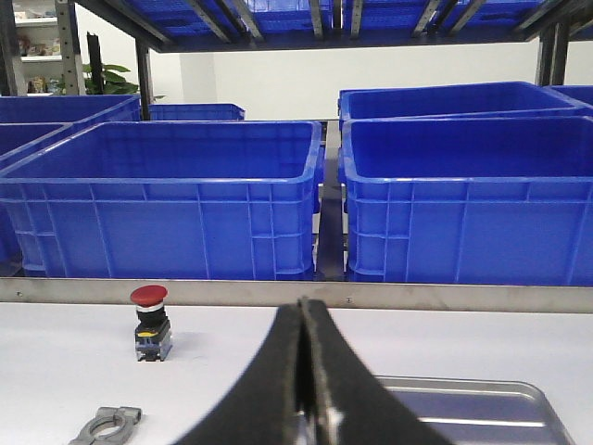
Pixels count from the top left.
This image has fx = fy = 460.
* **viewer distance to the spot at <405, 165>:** 0.838 metres
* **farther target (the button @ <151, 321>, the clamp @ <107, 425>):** the button
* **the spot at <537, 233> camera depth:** 0.553 metres
